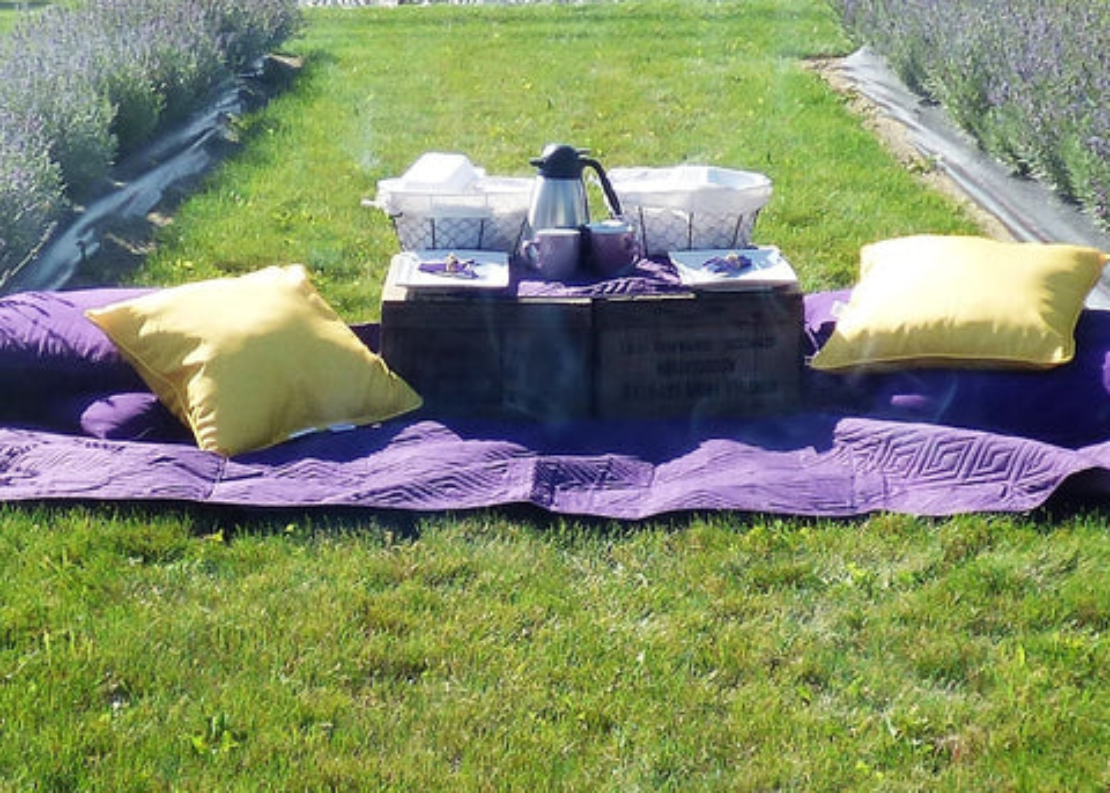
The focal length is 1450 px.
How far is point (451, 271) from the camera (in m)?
4.844
